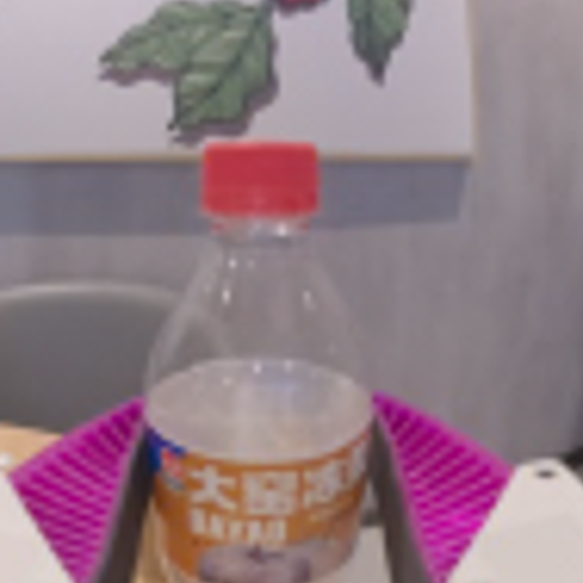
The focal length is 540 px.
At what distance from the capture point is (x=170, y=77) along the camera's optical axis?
1039 millimetres

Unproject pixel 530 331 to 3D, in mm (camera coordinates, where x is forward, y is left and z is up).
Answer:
(1429, -670, -136)

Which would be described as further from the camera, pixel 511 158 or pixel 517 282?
pixel 517 282

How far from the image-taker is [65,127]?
1.016m

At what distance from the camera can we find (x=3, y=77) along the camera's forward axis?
958 millimetres

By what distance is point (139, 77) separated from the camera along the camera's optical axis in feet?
3.364

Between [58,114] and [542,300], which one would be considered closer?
[58,114]

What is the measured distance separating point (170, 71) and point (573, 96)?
3.583 ft

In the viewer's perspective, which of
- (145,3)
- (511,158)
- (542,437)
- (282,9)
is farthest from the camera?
(542,437)

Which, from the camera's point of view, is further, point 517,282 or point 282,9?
point 517,282

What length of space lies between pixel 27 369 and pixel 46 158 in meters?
0.438

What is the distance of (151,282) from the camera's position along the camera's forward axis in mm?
1161

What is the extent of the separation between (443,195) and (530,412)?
0.742m

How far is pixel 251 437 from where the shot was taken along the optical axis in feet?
0.386

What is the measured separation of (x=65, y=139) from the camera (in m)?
1.023

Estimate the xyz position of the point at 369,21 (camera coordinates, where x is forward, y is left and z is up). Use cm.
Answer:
(110.2, -18.3, 59.6)

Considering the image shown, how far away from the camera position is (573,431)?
5.196 feet

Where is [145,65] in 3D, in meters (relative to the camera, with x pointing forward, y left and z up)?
(1.021, 0.301, 0.460)

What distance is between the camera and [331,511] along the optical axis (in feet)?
0.425

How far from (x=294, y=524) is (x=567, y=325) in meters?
1.568

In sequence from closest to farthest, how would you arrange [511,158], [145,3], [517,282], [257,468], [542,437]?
[257,468] < [145,3] < [511,158] < [517,282] < [542,437]

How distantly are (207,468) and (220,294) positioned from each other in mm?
41

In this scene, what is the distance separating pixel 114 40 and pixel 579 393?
1.653m
